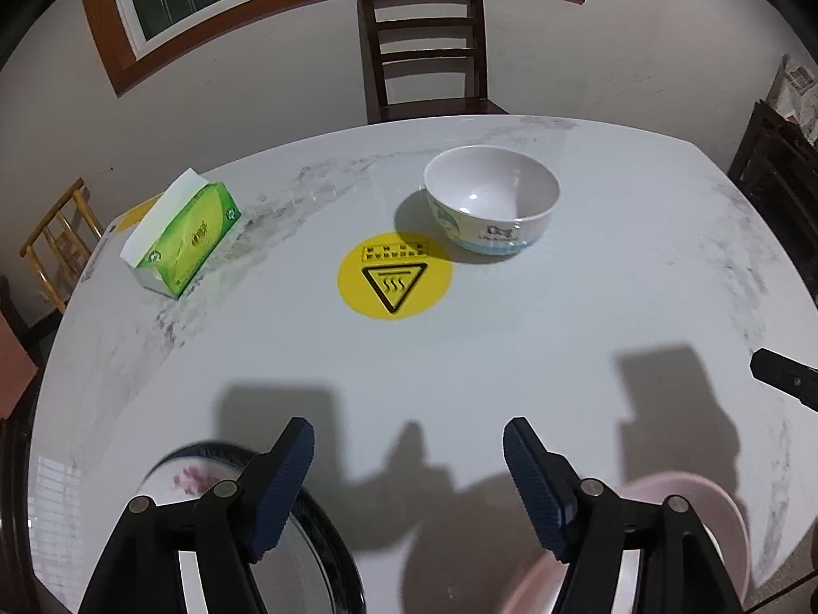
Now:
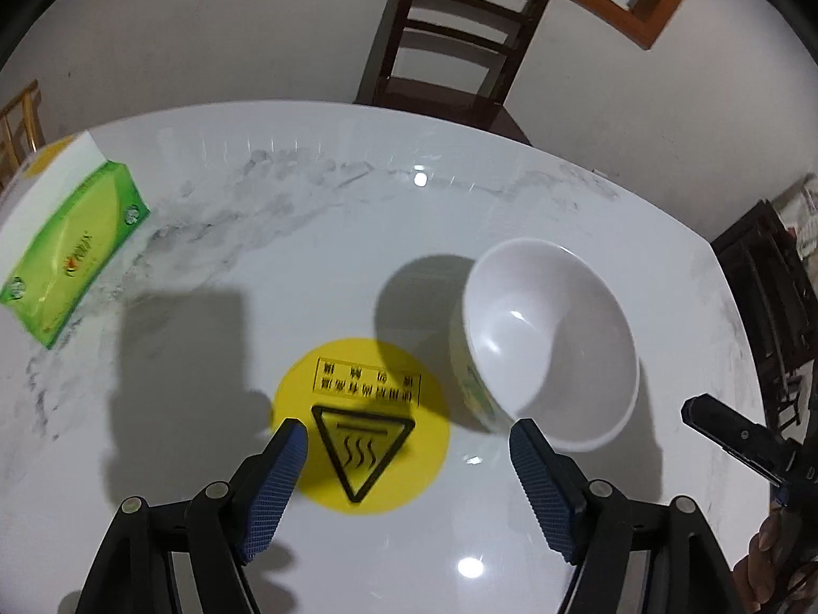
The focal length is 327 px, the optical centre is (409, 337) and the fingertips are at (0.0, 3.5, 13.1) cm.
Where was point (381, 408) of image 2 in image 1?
[404, 261]
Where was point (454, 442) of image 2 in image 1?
[456, 271]
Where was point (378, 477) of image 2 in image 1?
[407, 296]
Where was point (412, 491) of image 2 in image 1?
[431, 300]
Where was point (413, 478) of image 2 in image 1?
[431, 294]
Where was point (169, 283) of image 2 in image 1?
[264, 240]
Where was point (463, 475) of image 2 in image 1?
[466, 288]
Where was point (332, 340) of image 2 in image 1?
[369, 238]
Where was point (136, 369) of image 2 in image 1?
[247, 285]
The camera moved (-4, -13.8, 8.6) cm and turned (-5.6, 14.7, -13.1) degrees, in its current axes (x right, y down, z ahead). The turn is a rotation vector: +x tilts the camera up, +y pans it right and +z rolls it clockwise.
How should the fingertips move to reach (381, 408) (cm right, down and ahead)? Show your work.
Same point in image 1: (404, 261)
Lens distortion: small
With the camera's turn undone = (404, 261) rotated by (5.6, -14.7, 13.1) degrees = (340, 215)
Parallax in y = 215 − 408 = -193 px
Pixels from centre = 215 − 337 = -122 px
Depth = (focal length × move down − pixels from centre × move ahead) ÷ parallax = (327 × (-13.8) − (-122) × 8.6) ÷ (-193) = (-4512.6 − (-1049.2)) ÷ (-193) = -3463.4 ÷ (-193) = 17.9 cm
Right of the camera = (x − centre x) × depth ÷ focal length = (381 − 409) × 17.9 ÷ 327 = -1.5 cm
Down from the camera = (y − centre y) × depth ÷ focal length = (408 − 337) × 17.9 ÷ 327 = 3.9 cm
From the fingertips = (right, down, depth) − fingertips = (-1.5, 3.9, 17.9) − (0.0, 3.5, 13.1) = (-1.5, 0.4, 4.8) cm
Would closing now pinch that exact spot? no
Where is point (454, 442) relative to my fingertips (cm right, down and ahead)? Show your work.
Same point in image 1: (456, 271)
Lens distortion: small
With the camera's turn undone = (456, 271) rotated by (5.6, -14.7, 13.1) degrees = (390, 241)
Parallax in y = 241 − 442 = -201 px
Pixels from centre = 241 − 337 = -96 px
Depth = (focal length × move down − pixels from centre × move ahead) ÷ parallax = (327 × (-13.8) − (-96) × 8.6) ÷ (-201) = (-4512.6 − (-825.6)) ÷ (-201) = -3687 ÷ (-201) = 18.3 cm
Right of the camera ≈ 2.6 cm
Down from the camera ≈ 6.1 cm
From the fingertips = (right, down, depth) − fingertips = (2.6, 6.1, 18.3) − (0.0, 3.5, 13.1) = (2.6, 2.6, 5.2) cm
Would closing now pinch that exact spot? no
